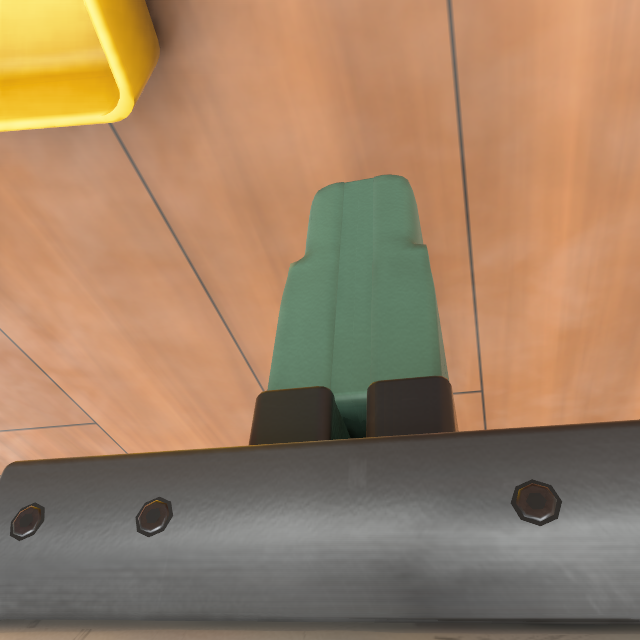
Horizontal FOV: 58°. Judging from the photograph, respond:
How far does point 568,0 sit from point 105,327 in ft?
0.80

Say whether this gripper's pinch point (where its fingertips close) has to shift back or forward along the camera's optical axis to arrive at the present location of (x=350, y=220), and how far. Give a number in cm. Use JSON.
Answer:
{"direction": "back", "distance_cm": 2.2}

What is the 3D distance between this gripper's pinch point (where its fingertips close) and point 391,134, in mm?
89

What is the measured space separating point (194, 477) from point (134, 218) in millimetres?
190

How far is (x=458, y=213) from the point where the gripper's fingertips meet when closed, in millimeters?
109

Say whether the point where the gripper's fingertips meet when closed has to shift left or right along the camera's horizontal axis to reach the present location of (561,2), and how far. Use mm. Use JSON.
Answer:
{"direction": "right", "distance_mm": 57}

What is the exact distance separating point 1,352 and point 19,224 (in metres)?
0.10

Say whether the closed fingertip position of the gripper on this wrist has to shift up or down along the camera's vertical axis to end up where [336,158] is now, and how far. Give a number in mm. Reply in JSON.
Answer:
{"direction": "up", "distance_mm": 43}

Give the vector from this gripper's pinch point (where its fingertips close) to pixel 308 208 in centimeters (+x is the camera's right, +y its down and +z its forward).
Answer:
(-1.7, -2.8, 10.1)

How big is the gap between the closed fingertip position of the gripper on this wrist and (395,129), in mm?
89

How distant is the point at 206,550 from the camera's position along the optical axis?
65mm

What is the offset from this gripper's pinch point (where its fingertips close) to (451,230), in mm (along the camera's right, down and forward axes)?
(40, -20, 104)

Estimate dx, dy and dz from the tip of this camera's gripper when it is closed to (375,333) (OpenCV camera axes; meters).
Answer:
(-0.004, 0.018, -0.042)

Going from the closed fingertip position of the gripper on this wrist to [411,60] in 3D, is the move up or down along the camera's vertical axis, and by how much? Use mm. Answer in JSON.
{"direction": "up", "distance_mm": 66}

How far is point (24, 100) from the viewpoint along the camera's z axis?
6.95 inches

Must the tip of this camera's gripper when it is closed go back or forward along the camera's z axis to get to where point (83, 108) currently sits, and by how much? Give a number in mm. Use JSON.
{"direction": "forward", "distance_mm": 39}

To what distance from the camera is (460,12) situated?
0.17 meters

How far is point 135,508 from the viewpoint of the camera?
7.1 cm

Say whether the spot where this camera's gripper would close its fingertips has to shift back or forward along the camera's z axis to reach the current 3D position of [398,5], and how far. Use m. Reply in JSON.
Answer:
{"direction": "forward", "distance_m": 0.041}

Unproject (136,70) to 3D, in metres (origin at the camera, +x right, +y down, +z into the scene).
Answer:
(-0.051, -0.070, 0.163)
